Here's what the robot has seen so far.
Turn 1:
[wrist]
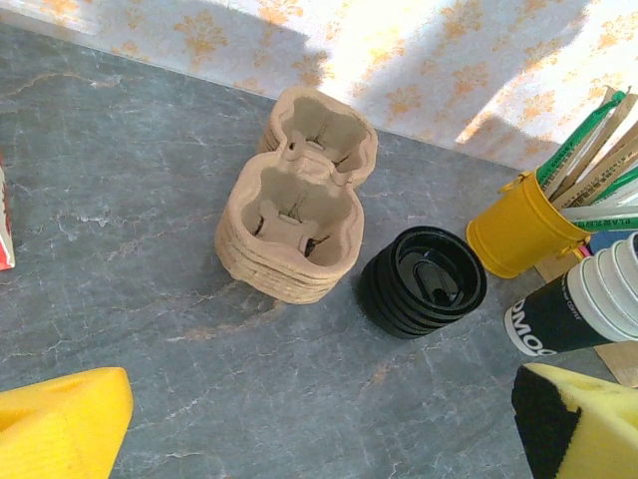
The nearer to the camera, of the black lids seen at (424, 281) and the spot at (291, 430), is the spot at (291, 430).
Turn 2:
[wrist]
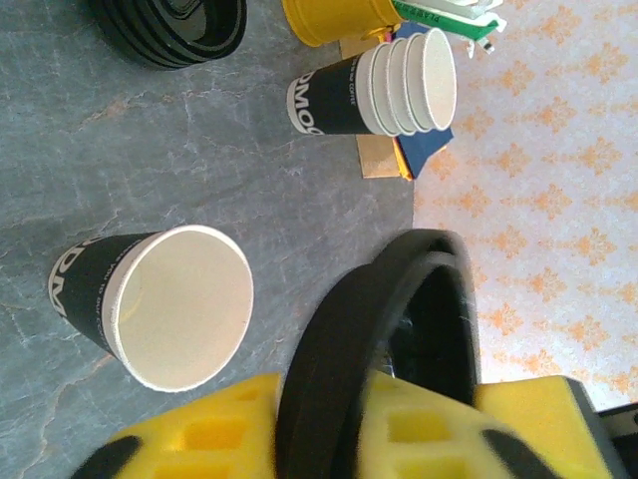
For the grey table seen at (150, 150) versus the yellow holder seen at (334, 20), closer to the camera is the grey table.
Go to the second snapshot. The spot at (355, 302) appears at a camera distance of 75 millimetres.
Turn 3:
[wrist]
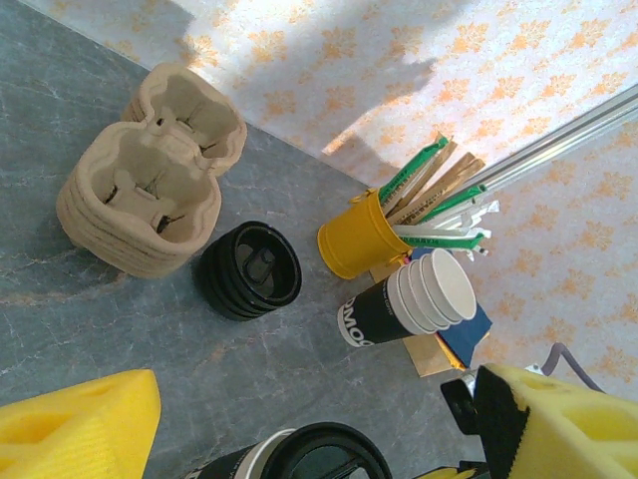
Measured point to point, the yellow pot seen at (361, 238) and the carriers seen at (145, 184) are 280 millimetres apart.
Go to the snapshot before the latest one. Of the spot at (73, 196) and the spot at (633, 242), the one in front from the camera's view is the spot at (73, 196).
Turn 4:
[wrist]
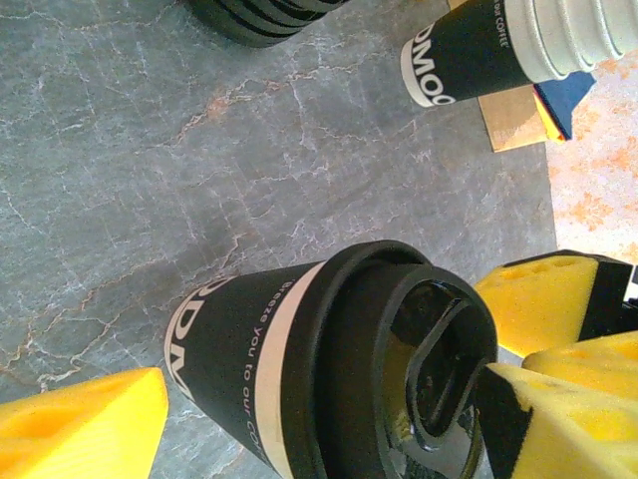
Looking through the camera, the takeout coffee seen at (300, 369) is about 98 millimetres away.
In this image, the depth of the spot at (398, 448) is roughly 97 millimetres.
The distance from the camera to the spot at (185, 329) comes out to 159 millimetres.
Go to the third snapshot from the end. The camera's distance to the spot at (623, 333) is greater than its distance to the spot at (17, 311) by 367 millimetres.
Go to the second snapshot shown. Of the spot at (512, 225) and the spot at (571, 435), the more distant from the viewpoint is the spot at (512, 225).
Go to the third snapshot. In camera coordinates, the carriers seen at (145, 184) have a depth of 344 millimetres.
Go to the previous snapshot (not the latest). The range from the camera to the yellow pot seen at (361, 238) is 523 millimetres.
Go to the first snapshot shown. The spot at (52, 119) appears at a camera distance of 353 millimetres.
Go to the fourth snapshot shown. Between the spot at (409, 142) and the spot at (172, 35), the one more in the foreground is the spot at (172, 35).
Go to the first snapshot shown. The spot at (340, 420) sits 320 millimetres from the camera.
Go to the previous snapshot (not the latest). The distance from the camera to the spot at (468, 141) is 758 millimetres.
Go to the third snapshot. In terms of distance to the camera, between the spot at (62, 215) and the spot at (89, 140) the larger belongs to the spot at (89, 140).
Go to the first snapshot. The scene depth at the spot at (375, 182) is 498 millimetres.
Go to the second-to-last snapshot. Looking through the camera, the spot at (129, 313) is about 333 millimetres away.
